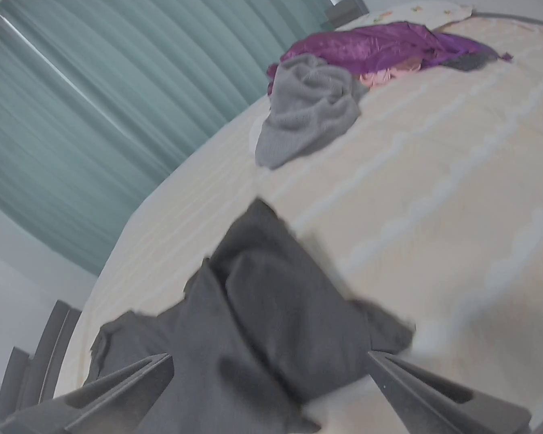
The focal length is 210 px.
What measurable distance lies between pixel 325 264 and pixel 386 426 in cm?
11.8

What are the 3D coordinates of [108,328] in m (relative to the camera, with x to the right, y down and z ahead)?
(-0.329, 0.210, 0.309)

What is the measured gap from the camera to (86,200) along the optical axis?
1.445 meters

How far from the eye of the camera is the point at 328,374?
94 mm

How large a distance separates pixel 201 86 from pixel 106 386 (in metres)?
1.583

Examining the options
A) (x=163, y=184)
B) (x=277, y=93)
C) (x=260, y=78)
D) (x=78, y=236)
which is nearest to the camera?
(x=277, y=93)

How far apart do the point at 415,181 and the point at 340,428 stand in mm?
191

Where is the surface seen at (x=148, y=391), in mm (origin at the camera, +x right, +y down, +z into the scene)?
(-49, 66, 56)

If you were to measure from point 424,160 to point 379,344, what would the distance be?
167 millimetres

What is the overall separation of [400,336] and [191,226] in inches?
14.62

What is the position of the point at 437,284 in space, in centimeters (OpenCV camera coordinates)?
(10.2, 3.6, 10.3)

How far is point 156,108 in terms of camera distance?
4.135 ft

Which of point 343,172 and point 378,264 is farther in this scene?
point 343,172

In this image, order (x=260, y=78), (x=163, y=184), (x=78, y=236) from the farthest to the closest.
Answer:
(x=78, y=236), (x=260, y=78), (x=163, y=184)

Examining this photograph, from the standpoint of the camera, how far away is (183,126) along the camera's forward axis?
137.3 centimetres

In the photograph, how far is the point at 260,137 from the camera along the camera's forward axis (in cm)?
35.9

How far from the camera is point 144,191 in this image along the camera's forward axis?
1.545 meters

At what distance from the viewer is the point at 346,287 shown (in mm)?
137

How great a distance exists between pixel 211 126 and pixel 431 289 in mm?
1565

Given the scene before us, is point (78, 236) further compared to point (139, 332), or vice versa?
point (78, 236)

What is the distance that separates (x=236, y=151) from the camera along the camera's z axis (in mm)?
544

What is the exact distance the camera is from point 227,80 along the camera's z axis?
4.186 feet

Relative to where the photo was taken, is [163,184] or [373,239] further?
[163,184]
